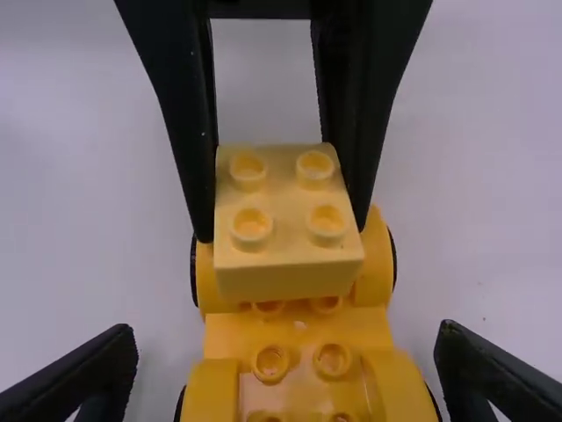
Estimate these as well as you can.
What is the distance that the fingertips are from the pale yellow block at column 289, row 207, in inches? 1.5 inches
